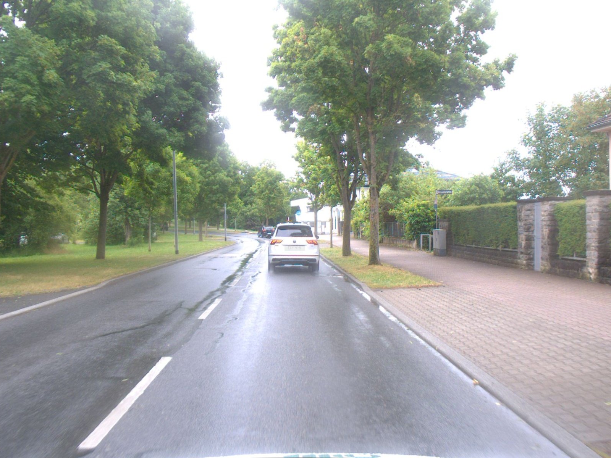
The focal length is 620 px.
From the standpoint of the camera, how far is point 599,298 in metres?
11.4

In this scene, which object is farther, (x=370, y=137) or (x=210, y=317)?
(x=370, y=137)

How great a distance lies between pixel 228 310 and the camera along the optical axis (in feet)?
37.4

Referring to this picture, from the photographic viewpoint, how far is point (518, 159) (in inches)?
1416

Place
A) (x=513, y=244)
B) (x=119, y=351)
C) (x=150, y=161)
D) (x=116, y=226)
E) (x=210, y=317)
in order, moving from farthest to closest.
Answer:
(x=116, y=226) → (x=150, y=161) → (x=513, y=244) → (x=210, y=317) → (x=119, y=351)

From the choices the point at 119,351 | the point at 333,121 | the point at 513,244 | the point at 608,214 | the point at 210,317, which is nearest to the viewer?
the point at 119,351

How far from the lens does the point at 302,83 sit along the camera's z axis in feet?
63.2

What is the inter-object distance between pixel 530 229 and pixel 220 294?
1051cm

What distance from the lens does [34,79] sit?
1330 centimetres

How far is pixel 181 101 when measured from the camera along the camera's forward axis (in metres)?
25.0

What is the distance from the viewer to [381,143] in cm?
2000

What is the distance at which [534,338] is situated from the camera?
8020 millimetres

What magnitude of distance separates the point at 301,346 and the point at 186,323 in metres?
2.59

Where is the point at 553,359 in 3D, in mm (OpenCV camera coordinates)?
(2728, 1369, 6829)

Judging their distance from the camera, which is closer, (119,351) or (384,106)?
(119,351)

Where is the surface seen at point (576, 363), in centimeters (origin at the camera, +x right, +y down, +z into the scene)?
(290, 137, 665)

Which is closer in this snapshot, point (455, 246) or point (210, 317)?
point (210, 317)

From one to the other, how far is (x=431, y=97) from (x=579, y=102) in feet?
51.2

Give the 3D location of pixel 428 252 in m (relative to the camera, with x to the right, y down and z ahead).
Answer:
(5.86, 1.09, 29.42)

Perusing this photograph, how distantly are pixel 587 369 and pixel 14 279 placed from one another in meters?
14.6

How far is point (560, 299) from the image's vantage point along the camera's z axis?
11.5m

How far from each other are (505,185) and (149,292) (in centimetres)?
2599

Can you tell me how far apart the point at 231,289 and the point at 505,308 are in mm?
6646
